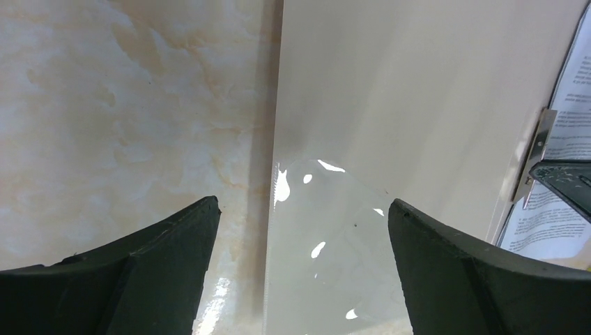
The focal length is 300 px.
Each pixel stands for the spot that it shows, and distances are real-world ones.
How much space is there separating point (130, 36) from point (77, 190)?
89 mm

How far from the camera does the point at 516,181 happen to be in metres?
0.322

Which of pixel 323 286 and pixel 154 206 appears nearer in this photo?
pixel 154 206

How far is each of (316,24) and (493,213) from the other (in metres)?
0.287

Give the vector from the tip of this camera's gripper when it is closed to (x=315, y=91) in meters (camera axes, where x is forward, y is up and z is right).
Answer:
(0.049, 0.069, 0.010)

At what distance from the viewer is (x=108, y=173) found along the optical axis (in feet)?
0.554

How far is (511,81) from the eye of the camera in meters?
0.264

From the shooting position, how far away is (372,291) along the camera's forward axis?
301 mm

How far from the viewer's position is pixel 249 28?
0.169 m

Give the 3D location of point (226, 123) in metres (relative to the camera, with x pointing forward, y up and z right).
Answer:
(0.184, 0.027, -0.045)

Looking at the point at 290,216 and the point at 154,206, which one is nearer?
the point at 154,206

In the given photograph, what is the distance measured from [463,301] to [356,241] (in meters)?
0.188

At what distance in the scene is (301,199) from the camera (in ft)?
0.742

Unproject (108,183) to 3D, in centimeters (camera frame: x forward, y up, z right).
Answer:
(17.1, -0.9, -11.0)

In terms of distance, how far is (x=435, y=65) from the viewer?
227 mm

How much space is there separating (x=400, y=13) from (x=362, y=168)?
0.112 metres

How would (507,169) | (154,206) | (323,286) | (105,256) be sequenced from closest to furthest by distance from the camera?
1. (105,256)
2. (154,206)
3. (323,286)
4. (507,169)

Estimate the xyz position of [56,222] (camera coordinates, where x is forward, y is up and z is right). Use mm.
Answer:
(168, -31, -138)

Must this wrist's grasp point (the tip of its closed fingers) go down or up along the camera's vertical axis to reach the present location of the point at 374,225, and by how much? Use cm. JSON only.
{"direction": "down", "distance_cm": 3.2}

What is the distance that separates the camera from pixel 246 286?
0.779ft

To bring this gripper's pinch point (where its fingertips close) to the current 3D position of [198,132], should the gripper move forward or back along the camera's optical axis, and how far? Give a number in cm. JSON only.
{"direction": "forward", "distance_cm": 3.1}

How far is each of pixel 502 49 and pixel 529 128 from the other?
10.0cm

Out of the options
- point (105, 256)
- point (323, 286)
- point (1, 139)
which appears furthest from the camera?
point (323, 286)

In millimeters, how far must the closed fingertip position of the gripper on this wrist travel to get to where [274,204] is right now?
73

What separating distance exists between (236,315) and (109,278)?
20.2cm

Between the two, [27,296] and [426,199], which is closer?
[27,296]

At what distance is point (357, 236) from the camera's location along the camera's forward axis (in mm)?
264
